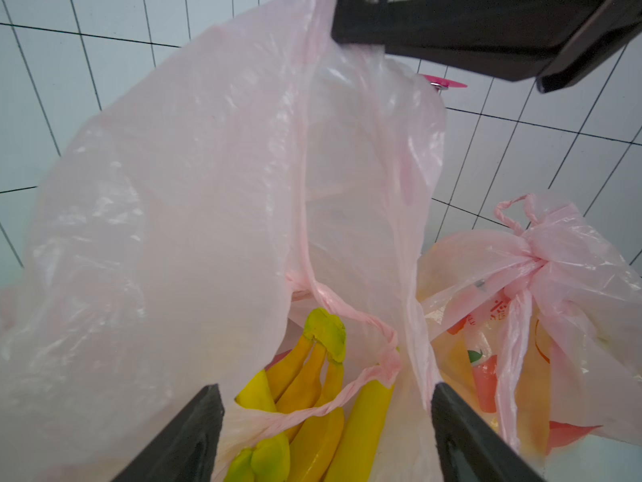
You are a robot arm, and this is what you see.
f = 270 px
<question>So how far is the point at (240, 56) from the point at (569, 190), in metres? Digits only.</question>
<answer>0.546</answer>
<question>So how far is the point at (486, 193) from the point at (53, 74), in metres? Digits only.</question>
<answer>0.669</answer>
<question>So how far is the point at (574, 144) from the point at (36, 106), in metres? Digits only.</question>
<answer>0.738</answer>
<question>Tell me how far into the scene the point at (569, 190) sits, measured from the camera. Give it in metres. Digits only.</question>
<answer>0.438</answer>
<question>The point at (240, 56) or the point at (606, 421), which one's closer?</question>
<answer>point at (240, 56)</answer>
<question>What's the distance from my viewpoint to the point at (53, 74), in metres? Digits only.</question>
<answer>0.324</answer>
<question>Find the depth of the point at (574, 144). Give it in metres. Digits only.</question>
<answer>0.419</answer>
